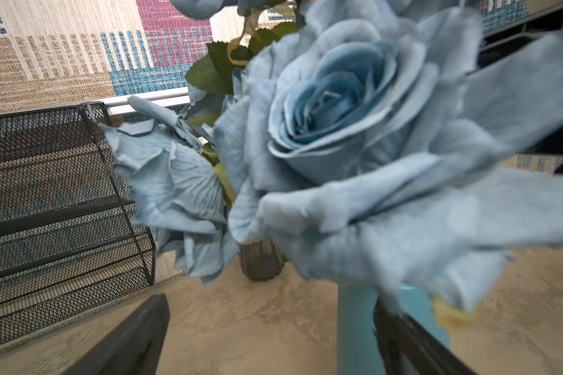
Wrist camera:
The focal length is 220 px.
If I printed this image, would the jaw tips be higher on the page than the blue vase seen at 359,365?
yes
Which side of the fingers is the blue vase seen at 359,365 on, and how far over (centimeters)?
right by 7 centimeters
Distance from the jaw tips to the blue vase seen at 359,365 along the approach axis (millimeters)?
28 millimeters
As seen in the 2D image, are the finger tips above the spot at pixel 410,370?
yes
